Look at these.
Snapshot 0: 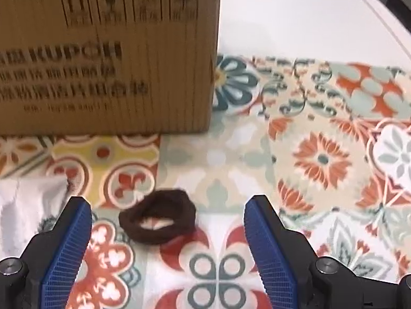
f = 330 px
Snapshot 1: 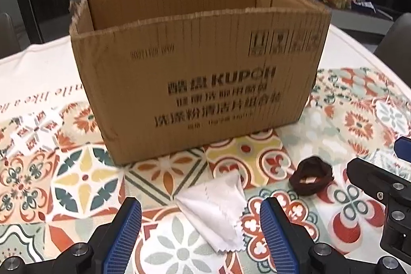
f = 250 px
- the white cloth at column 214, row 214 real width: 50 millimetres
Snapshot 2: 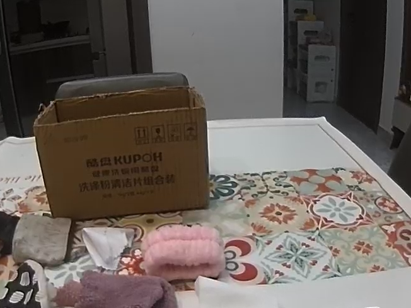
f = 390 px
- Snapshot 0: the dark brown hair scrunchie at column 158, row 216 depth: 219 millimetres
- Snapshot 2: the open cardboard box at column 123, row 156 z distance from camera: 510 millimetres
